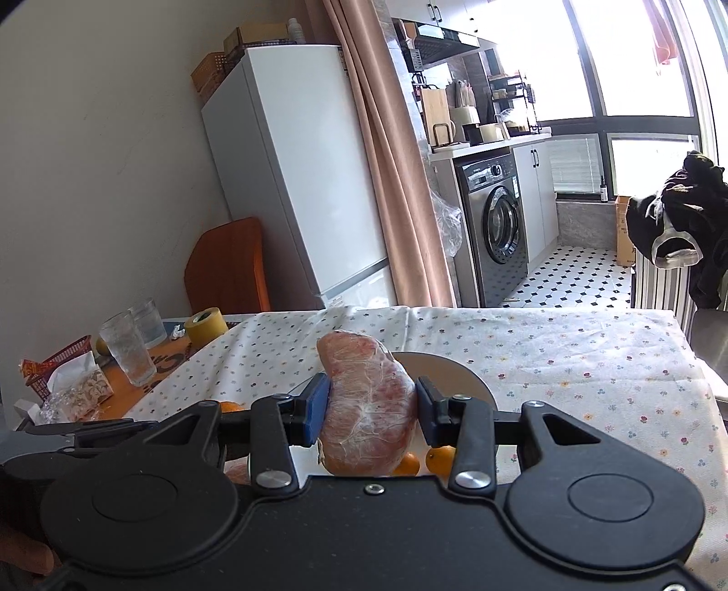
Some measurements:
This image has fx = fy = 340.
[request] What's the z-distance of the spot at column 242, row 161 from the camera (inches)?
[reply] Depth: 42.7 in.
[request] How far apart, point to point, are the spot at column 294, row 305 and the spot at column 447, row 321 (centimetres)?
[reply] Just about 86.4 cm.
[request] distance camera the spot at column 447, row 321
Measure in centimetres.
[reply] Depth: 44.8 cm.
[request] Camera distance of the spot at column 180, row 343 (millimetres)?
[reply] Its depth is about 635 mm.
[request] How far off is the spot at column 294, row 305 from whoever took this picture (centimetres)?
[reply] 121.8 cm from the camera.
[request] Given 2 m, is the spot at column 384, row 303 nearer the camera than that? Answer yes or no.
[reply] Yes
